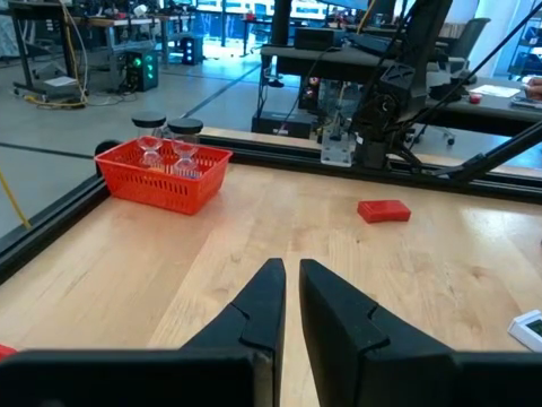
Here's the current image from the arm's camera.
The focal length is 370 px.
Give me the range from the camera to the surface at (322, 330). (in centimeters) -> 8.2 cm, roughly.
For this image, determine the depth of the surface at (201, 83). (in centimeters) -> The surface at (201, 83) sits about 471.4 cm away.
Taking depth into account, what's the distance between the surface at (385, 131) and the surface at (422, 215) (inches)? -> 5.9 in or so.
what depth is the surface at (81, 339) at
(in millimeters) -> 283 mm, roughly.
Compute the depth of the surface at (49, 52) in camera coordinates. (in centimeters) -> Close to 382.7 cm.
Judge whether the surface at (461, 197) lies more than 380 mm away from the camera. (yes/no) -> Yes.
